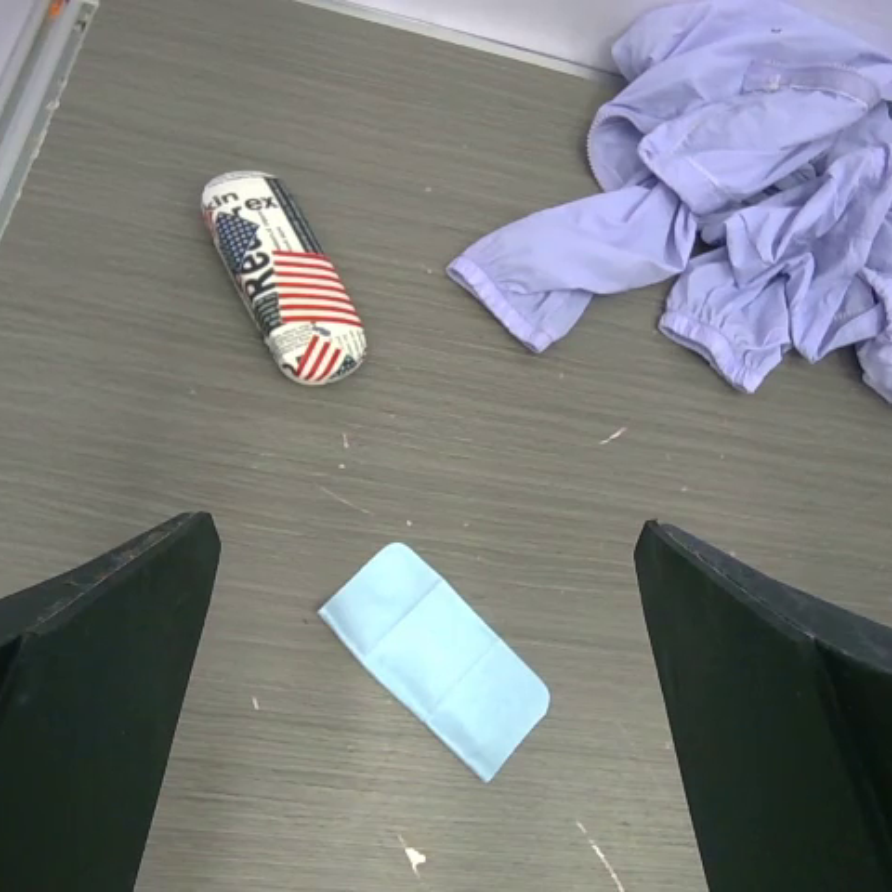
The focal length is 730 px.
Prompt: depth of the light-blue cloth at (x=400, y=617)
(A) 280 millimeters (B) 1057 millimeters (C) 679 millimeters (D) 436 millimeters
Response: D

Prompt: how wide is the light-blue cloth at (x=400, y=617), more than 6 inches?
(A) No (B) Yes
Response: A

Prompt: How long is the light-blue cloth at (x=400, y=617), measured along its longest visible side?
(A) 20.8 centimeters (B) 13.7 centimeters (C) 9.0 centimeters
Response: B

